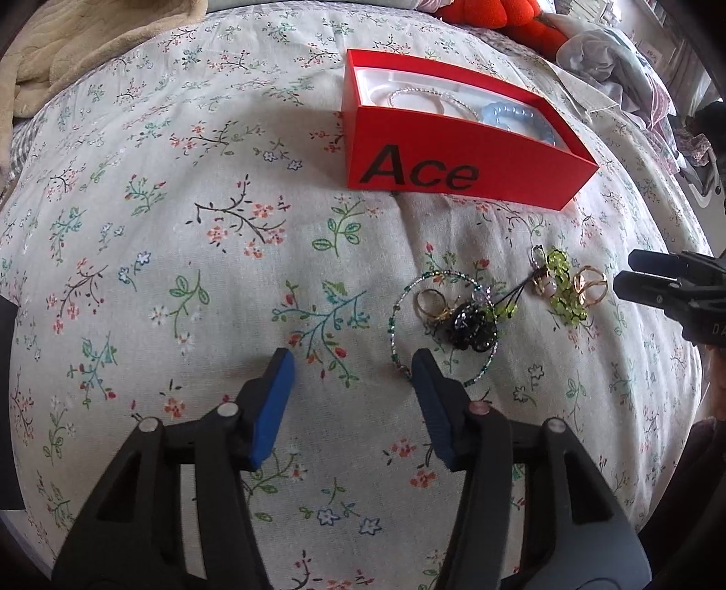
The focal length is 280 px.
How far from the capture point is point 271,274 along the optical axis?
130 mm

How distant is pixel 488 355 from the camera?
0.13 meters

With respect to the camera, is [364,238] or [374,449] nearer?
[374,449]

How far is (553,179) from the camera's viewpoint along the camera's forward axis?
0.14 metres

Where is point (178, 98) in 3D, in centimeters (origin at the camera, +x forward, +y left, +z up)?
(20.1, 18.0, 19.6)

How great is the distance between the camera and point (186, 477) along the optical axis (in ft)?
0.28

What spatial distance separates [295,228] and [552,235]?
174mm

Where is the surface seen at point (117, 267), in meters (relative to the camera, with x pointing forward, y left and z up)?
(0.115, 0.130, 0.011)

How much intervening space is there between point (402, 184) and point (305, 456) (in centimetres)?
15.0

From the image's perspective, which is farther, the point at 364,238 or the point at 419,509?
the point at 364,238

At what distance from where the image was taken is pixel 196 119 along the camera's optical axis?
6.91 inches

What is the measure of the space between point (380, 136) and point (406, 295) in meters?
0.08

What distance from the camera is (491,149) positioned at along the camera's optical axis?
126mm

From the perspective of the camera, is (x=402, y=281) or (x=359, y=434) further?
(x=402, y=281)

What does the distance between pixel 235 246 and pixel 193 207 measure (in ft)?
0.12

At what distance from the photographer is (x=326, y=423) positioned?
10.6cm

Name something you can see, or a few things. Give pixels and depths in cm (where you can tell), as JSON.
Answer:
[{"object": "red box", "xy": [454, 168], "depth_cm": 14.3}, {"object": "flowered bedspread", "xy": [182, 227], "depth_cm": 12.8}, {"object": "blue bead bracelet", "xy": [522, 120]}, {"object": "thin beaded bangle", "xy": [447, 326]}]

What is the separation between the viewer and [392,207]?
0.16m
